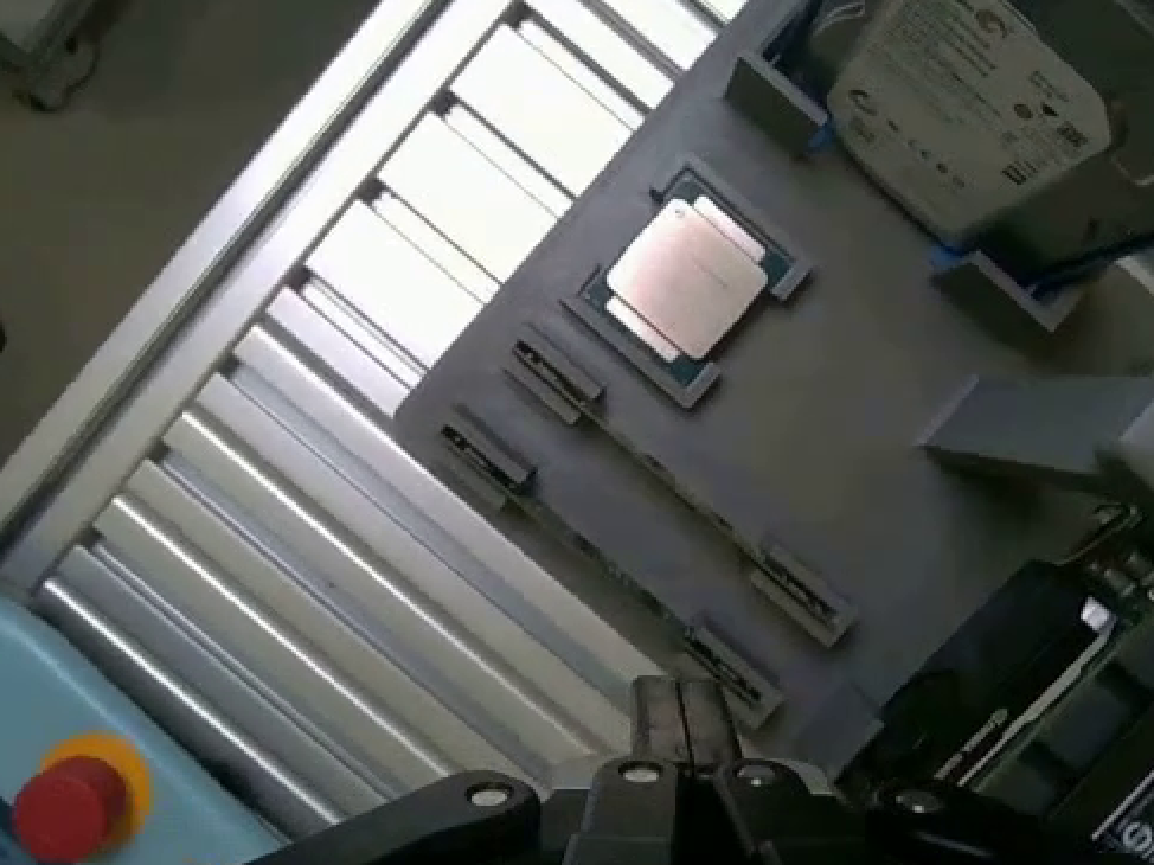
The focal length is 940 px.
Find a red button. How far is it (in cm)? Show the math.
Pixel: (67, 804)
Endpoints: (50, 769), (91, 852)
Size in the image = sqrt((91 - 50)**2 + (852 - 769)**2) = 93 px
Physical size ~ 2.8 cm
Depth = focal length * physical size / size in the image = 940 * 2.8 / 93 = 28.3 cm
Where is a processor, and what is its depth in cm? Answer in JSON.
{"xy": [683, 278], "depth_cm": 30.4}
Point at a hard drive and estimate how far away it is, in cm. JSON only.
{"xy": [979, 81], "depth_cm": 22.1}
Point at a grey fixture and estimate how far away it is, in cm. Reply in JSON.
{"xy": [861, 463], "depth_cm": 32.0}
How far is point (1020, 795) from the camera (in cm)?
33.3
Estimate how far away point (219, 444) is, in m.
0.335
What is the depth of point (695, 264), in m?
0.304
